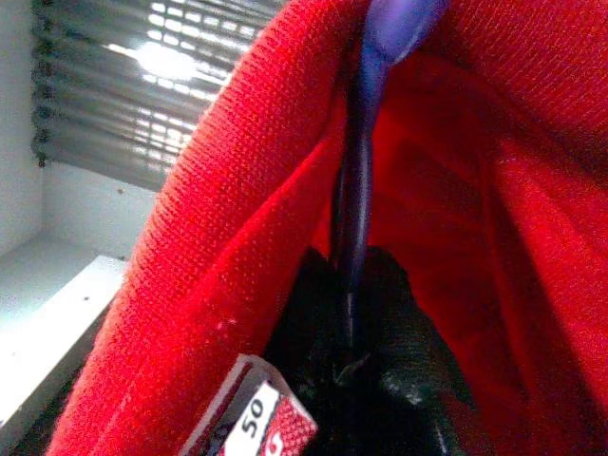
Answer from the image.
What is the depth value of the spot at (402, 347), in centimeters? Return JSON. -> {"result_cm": 6}
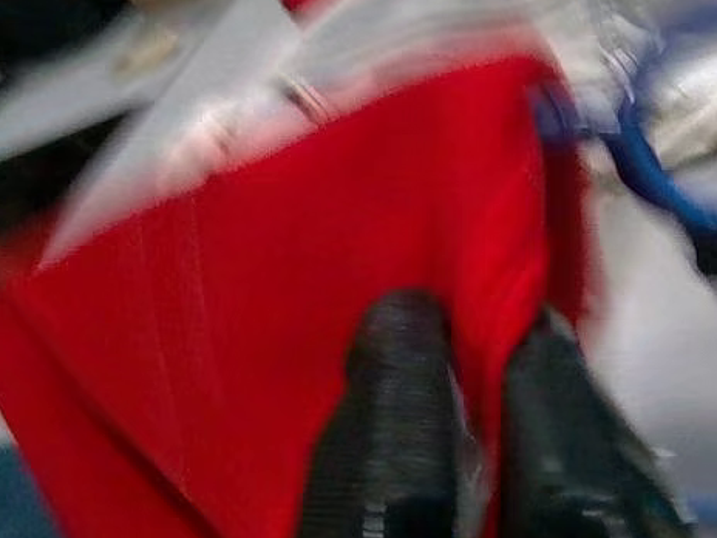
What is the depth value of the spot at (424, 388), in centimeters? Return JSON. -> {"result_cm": 6}
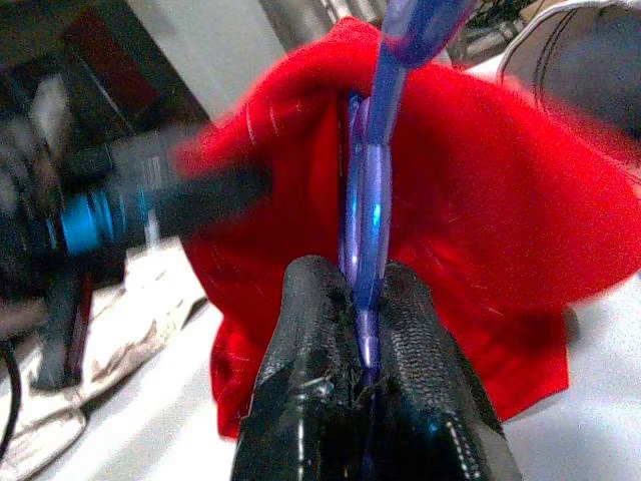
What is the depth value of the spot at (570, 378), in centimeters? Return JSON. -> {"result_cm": 20}
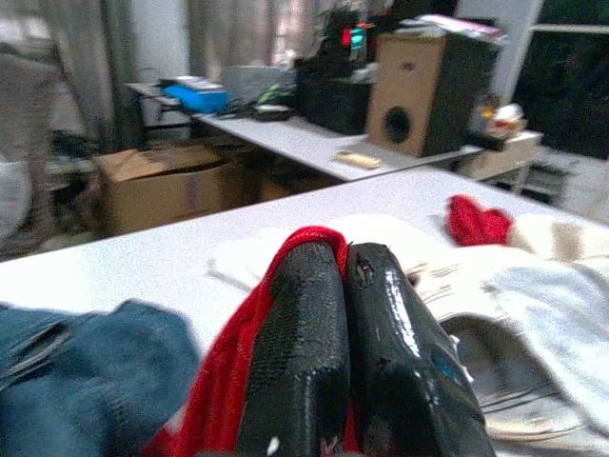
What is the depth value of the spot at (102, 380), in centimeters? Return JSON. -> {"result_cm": 27}
